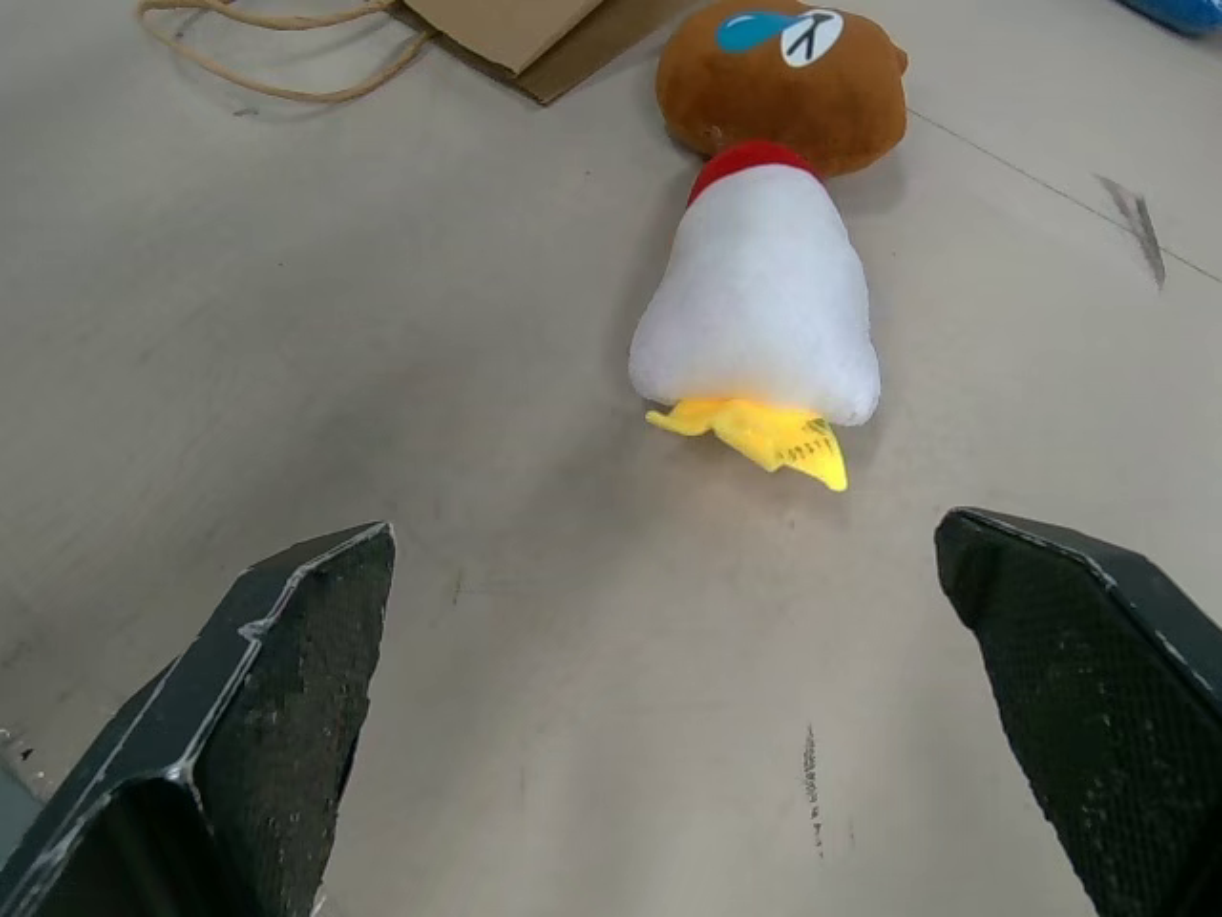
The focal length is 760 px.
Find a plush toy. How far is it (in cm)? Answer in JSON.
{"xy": [795, 75], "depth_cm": 26.3}
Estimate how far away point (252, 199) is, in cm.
25.4
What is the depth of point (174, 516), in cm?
19.6
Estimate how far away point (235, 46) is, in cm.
29.1
